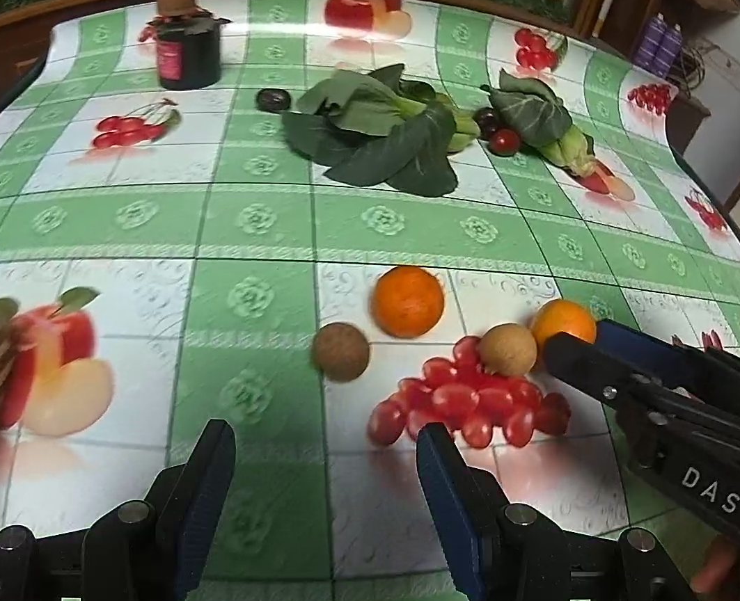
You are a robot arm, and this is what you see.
how far away is the dark jar seen at (189, 49) from the camera in this shot
I need it in millimeters. Answer in JSON.
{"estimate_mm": 278}
camera to the surface at (356, 305) distance pls
I need it in millimeters. Answer in JSON.
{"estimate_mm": 194}
Straight-line distance, the dark jar seen at (189, 49) to the surface at (596, 463)? I need it in millimeters. Answer in JSON.
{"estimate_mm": 385}
What depth would a depth sensor at the camera report for the surface at (17, 133)? I need it in millimeters. Answer in JSON.
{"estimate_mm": 246}
How far is the surface at (578, 351) from me, looking through this camera? I need it in millimeters. Answer in JSON.
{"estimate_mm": 157}
What's the depth of the surface at (290, 318) in this frame? I need it in millimeters. Answer in JSON.
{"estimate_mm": 183}
Of the two, the surface at (667, 401) and the surface at (596, 463), which is closest to the camera? Answer in JSON.
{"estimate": "surface at (667, 401)"}
Report the point-to-point distance between the surface at (667, 401) and the surface at (17, 133). I need it in millimeters. Answer in JSON.
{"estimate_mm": 444}
